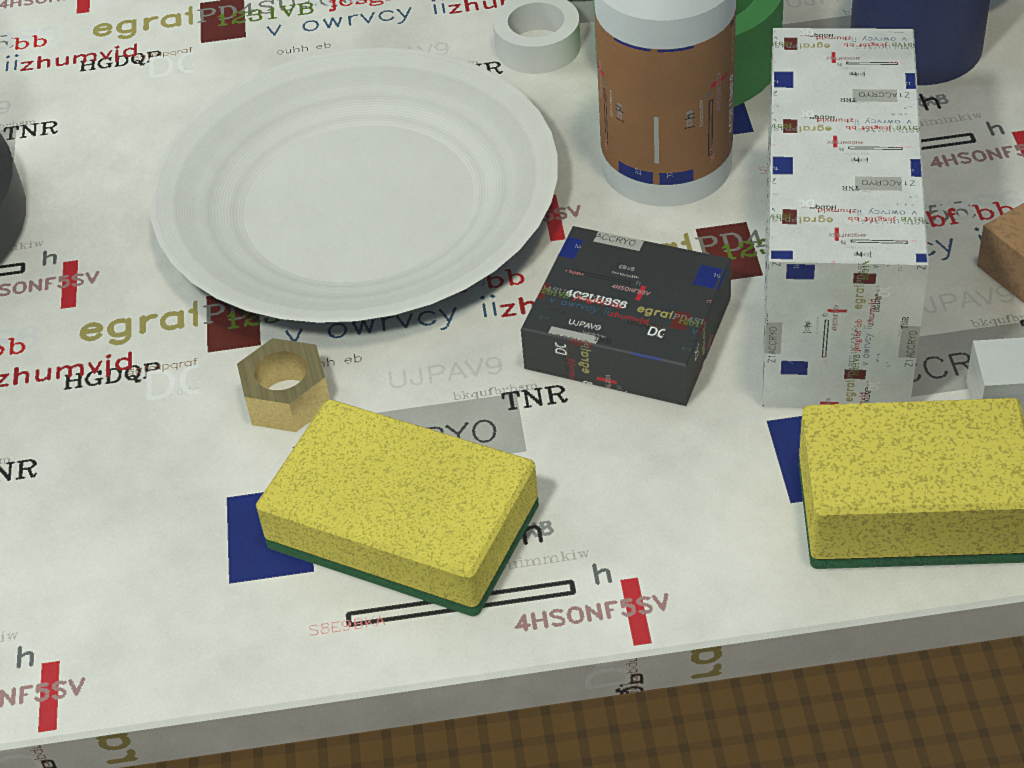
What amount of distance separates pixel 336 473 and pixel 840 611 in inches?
8.87

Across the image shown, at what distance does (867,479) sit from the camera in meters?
0.783

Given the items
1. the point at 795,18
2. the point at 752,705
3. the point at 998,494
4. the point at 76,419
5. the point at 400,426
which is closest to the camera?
the point at 998,494

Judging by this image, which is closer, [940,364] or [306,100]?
[940,364]

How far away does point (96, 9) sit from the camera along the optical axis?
111.3 cm

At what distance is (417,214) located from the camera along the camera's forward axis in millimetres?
966

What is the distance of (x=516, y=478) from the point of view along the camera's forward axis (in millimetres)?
808

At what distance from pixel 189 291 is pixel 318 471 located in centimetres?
17.2

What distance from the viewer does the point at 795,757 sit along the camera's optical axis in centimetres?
166.9

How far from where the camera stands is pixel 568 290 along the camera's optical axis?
88.6 centimetres

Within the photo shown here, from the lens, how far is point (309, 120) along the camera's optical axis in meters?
1.018

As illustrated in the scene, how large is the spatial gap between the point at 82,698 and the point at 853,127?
424 millimetres

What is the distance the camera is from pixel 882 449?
793 millimetres

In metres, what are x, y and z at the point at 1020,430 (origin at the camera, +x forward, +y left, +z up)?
(0.795, -0.217, -0.020)

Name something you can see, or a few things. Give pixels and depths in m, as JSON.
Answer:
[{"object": "plate", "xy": [353, 184], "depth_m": 0.986}, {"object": "nut", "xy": [275, 370], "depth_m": 0.892}]

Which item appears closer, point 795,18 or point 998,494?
point 998,494

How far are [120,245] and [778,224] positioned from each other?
0.359m

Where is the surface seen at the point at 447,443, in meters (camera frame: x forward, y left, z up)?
(0.824, 0.029, -0.026)
